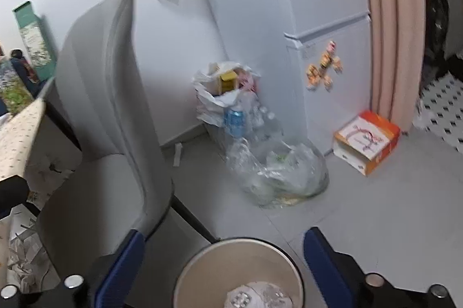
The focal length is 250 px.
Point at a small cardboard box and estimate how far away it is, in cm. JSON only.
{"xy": [368, 139], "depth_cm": 93.8}
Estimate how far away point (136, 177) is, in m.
0.538
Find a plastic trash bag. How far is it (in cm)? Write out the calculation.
Position in the image: (278, 172)
Endpoints: (233, 173), (327, 168)
Size in pixels = √((327 − 233)² + (173 − 168)²) = 94 px
True size ≈ 35.1 cm
Depth = focal length × true size / size in pixels = 250 × 35.1 / 94 = 93.4 cm
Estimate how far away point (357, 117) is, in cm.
104.3
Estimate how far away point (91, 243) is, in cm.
54.5
